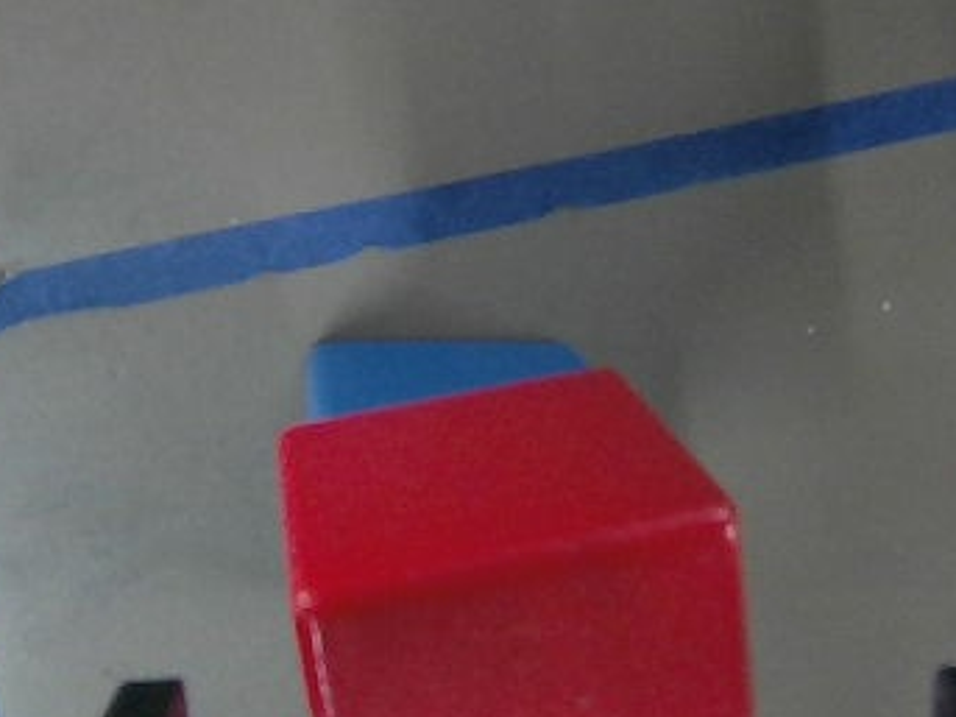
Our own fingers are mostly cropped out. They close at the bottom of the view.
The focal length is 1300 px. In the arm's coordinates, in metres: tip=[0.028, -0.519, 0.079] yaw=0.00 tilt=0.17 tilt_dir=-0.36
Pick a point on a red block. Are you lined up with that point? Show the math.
Red block: at (517, 567)
Spot straight below the gripper: (552, 707)
Offset right in the picture ≈ -0.007 m
Offset up in the picture ≈ 0.026 m
Picture right, in the arm's axes = (cos(yaw), sin(yaw)) = (cos(0.00), sin(0.00)) = (1.000, 0.000)
Picture up, in the arm's axes = (-sin(yaw), cos(yaw)) = (0.000, 1.000)
Move = offset right × picture right + offset up × picture up = -0.007 × (1.000, 0.000) + 0.026 × (0.000, 1.000) = (-0.007, 0.026) m
Target = tip + move = (0.028, -0.519) + (-0.007, 0.026) = (0.021, -0.493) m
Distance to move = √((-0.007)² + 0.026²) = 0.027 m
Lined up (within 0.02 m)? 0.027 ≥ 0.02, so no
